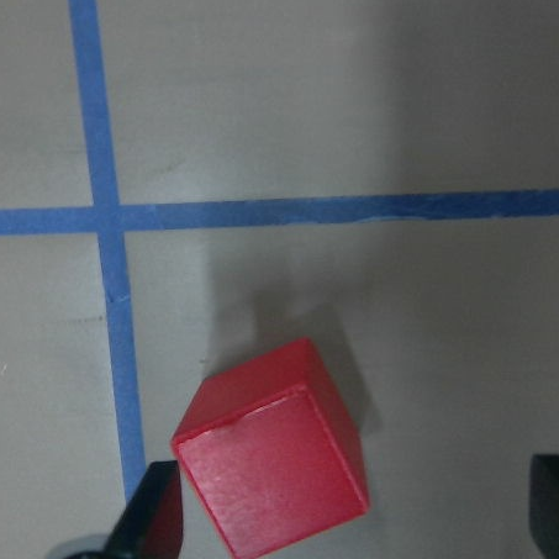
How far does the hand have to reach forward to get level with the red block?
Close to 2 cm.
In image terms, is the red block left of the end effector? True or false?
True.
